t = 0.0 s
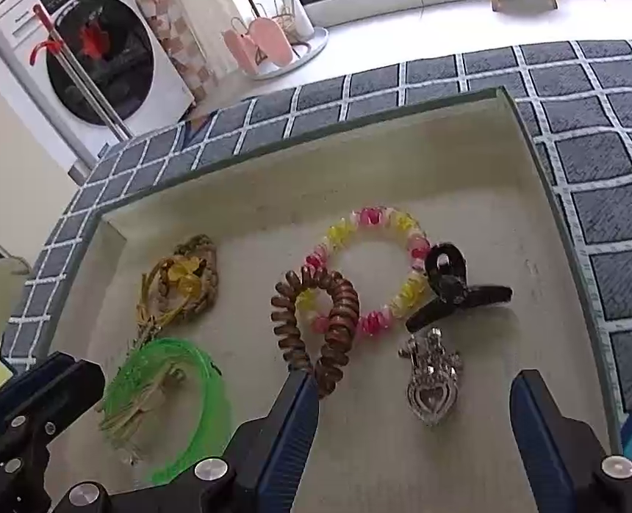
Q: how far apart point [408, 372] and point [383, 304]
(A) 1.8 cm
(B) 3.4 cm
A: (B) 3.4 cm
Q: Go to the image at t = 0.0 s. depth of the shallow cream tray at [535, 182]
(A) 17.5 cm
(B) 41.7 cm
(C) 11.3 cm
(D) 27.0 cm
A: (A) 17.5 cm
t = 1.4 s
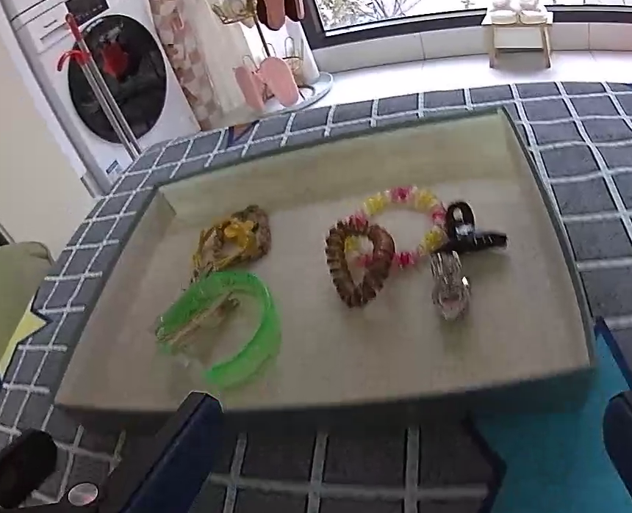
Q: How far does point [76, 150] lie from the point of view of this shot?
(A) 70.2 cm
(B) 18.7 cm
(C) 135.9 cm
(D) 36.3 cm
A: (C) 135.9 cm
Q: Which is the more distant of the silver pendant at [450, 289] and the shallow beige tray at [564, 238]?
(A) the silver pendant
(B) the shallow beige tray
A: (A) the silver pendant
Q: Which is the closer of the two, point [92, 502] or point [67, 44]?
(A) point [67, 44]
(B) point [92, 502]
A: (B) point [92, 502]
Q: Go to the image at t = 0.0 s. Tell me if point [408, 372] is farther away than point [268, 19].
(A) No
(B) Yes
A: (A) No
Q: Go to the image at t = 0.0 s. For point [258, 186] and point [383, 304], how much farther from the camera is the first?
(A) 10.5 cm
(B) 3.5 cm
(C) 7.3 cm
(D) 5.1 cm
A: (C) 7.3 cm
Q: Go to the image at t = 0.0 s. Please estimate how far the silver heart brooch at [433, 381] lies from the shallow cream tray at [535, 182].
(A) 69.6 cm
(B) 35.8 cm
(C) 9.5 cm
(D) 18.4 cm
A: (C) 9.5 cm
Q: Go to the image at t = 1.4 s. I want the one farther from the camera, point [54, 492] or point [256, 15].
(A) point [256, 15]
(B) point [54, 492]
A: (A) point [256, 15]
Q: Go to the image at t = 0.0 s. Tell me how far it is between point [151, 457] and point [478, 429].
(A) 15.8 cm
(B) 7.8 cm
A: (A) 15.8 cm
